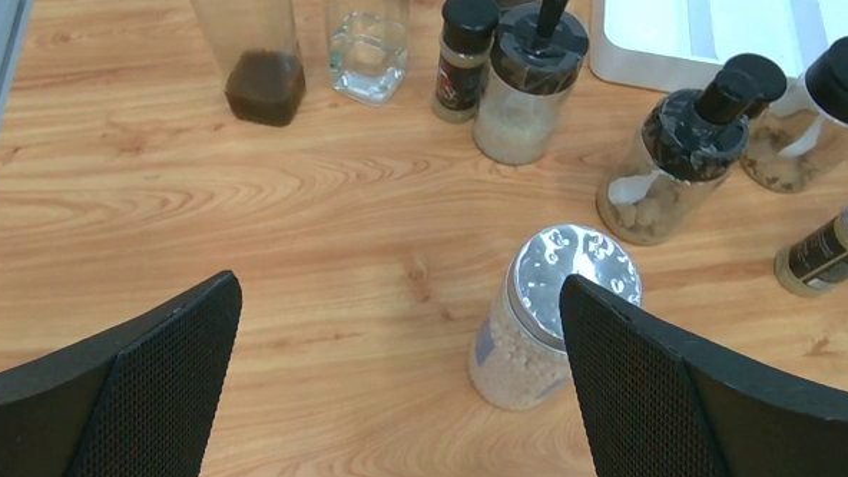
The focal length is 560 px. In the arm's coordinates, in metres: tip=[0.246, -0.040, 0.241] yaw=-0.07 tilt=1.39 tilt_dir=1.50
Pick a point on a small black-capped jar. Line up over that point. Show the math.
Small black-capped jar: at (469, 12)
Where the gripper would land: (395, 430)
Gap right in the picture ≈ 0.046 m
Gap up in the picture ≈ 0.254 m
Picture right, in the arm's axes = (cos(yaw), sin(yaw)) = (cos(-0.07), sin(-0.07)) = (0.998, -0.070)
Picture up, in the arm's axes = (-sin(yaw), cos(yaw)) = (0.070, 0.998)
Move = gap right * picture right + gap up * picture up = 0.046 * (0.998, -0.070) + 0.254 * (0.070, 0.998) = (0.064, 0.250) m
Target = tip + move = (0.246, -0.040) + (0.064, 0.250) = (0.310, 0.210) m
Length of the move = sqrt(0.064^2 + 0.250^2) = 0.258 m
Lined up already (within 0.02 m)? 0.258 >= 0.02, so no
